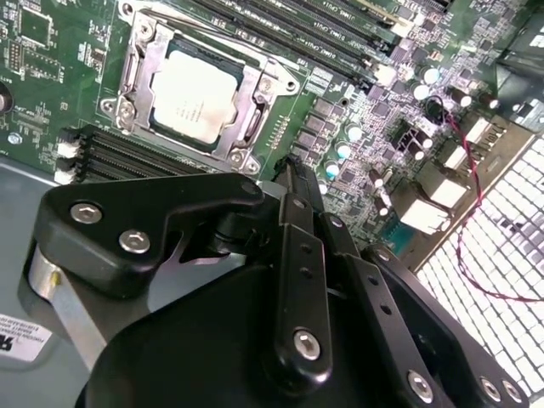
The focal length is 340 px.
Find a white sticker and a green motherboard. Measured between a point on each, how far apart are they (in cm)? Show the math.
White sticker: pixel (23, 339), depth ≈ 14.4 cm
Green motherboard: pixel (318, 81), depth ≈ 19.0 cm
Offset in the image plane ≈ 18.5 cm
Depth offset = 19.0 - 14.4 = 4.6 cm
Distance = sqrt(offset in the image plane^2 + depth offset^2) = sqrt(18.5^2 + 4.6^2) = 19.1 cm
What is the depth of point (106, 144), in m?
0.212
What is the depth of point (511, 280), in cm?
14.9
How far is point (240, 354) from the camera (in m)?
0.065
